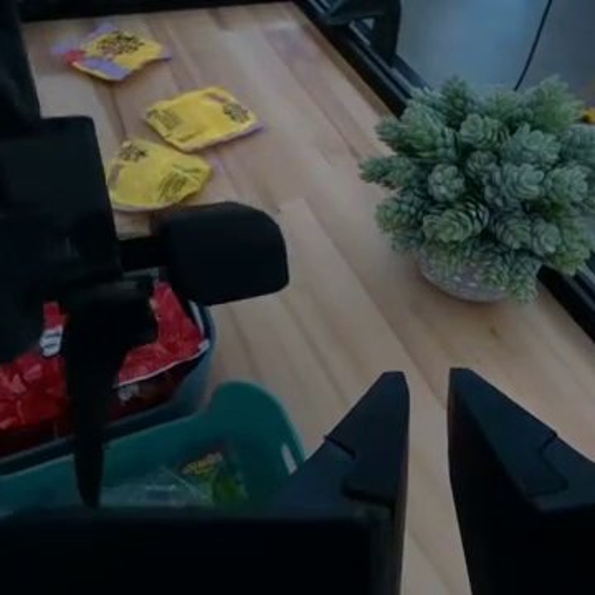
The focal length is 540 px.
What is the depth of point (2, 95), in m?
0.140
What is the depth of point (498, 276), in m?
0.312
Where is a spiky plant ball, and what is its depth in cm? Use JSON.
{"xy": [501, 172], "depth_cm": 28.7}
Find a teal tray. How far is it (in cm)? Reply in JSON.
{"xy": [245, 422], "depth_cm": 26.5}
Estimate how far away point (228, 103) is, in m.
0.479
